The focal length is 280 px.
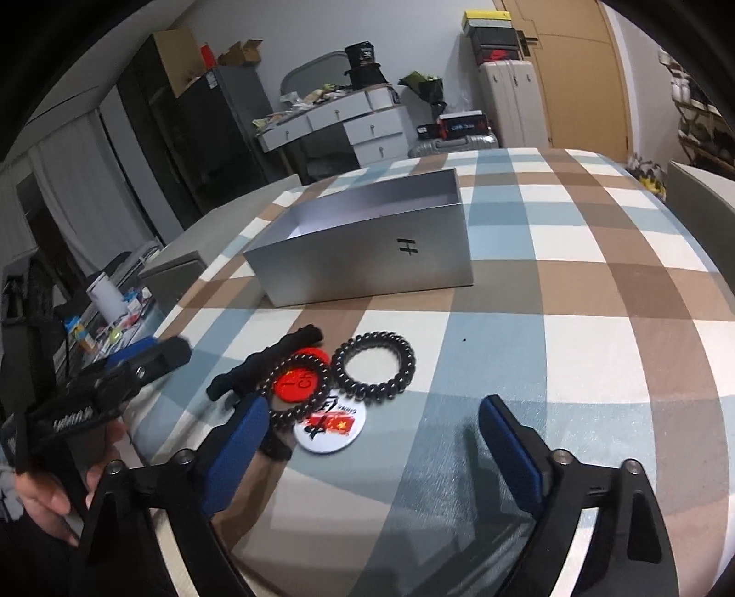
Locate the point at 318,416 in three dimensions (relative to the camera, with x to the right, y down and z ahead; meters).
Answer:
(-0.031, 0.054, 0.148)

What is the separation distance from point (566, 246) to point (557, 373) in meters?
0.13

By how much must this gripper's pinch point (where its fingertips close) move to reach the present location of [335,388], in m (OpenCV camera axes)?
(-0.025, 0.005, 0.035)

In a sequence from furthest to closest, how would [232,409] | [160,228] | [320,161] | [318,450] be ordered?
[160,228]
[320,161]
[232,409]
[318,450]

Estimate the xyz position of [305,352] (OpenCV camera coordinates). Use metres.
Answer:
(-0.045, 0.022, 0.179)

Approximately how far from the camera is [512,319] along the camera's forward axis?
164 millimetres

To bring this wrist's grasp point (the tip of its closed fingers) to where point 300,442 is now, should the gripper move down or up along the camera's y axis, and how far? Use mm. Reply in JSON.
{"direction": "down", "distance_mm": 30}

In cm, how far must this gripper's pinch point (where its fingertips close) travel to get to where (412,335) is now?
6.3

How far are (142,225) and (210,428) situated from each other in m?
3.43

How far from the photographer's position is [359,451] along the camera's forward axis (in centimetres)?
13.3

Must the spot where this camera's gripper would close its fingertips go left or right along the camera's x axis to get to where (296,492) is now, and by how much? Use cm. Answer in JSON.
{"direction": "left", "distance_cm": 4.2}

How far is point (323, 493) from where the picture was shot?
120 millimetres

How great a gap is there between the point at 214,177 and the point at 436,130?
1.72m

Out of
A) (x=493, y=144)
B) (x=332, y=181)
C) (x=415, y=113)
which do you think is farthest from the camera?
(x=415, y=113)

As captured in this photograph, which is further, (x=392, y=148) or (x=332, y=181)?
(x=392, y=148)

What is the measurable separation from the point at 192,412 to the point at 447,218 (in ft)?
0.80

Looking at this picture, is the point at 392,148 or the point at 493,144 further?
the point at 392,148

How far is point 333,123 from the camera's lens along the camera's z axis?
138.6 cm

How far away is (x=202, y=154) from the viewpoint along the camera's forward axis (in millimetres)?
1644

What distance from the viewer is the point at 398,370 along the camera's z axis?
165 mm

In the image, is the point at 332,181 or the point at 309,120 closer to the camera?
the point at 332,181

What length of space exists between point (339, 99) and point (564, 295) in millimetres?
1719

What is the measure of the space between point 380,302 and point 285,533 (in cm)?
17.1

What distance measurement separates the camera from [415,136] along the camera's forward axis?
153.8cm

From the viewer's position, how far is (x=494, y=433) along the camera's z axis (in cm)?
9.2

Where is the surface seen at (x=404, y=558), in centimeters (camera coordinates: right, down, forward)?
(1.3, 10.1, 8.7)

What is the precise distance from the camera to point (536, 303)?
166 millimetres
